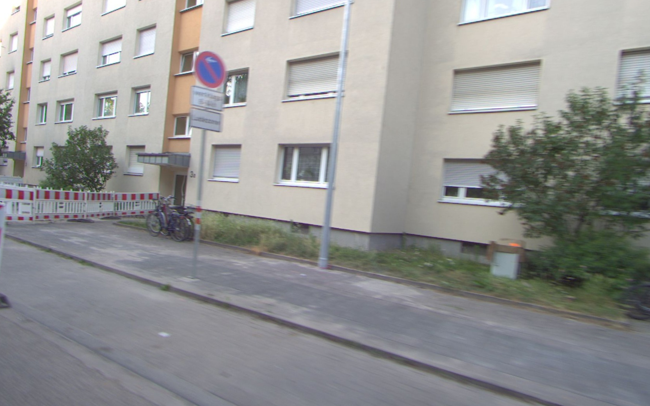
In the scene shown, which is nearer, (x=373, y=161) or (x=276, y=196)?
(x=373, y=161)

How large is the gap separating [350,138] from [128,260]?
696 cm

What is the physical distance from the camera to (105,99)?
20847 mm

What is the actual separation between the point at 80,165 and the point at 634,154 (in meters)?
19.2

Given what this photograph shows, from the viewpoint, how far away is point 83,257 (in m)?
7.43

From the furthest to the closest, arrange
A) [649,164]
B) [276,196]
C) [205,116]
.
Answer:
[276,196], [649,164], [205,116]

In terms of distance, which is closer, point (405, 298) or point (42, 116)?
point (405, 298)

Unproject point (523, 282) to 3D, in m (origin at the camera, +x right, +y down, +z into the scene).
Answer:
(4.35, 1.70, 8.57)

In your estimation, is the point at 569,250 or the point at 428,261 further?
the point at 428,261

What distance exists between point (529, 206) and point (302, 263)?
543 centimetres

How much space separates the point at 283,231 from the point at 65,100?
19.9 meters

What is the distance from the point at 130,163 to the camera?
747 inches

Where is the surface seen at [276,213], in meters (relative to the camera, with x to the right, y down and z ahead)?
(-1.68, 0.37, 13.24)

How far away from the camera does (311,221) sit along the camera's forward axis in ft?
40.6

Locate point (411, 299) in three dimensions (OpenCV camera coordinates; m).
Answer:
(1.51, 1.63, 6.73)

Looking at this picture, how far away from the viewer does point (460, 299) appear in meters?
7.19

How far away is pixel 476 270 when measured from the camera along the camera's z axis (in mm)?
9517

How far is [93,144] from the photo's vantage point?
16888 millimetres

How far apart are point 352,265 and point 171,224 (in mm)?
5528

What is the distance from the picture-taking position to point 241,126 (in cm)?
1443

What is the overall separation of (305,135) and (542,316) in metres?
8.52

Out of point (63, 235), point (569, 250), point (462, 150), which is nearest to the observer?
point (569, 250)

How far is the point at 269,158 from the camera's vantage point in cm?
1358
